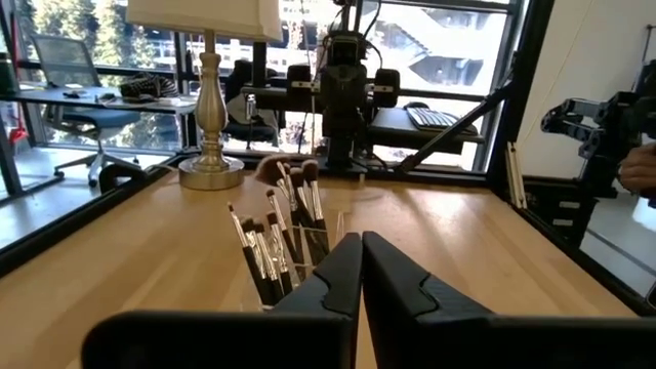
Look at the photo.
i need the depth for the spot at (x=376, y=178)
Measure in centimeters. 77.0
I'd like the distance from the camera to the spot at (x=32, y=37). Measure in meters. 2.782
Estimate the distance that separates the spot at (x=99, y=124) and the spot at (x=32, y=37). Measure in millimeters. 882
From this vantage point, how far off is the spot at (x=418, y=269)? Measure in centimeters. 7.5
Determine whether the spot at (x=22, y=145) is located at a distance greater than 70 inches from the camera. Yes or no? Yes.
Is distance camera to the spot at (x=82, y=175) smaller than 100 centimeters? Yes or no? No.
